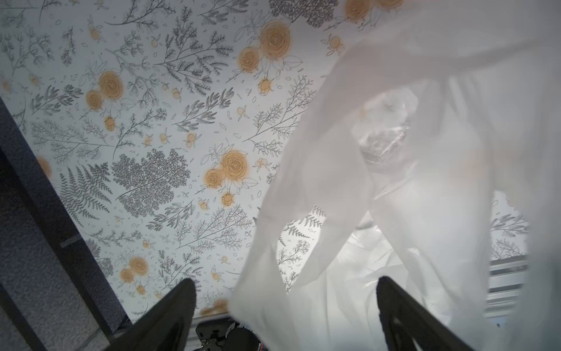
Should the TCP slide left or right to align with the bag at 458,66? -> That's right.
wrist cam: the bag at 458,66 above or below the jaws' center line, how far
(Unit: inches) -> The bag at 458,66 is 3.5 inches up.
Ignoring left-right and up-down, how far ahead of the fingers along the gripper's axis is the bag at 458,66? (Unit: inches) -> Roughly 8.1 inches ahead of the tips.
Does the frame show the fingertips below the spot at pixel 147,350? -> No.
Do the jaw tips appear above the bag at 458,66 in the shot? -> No.
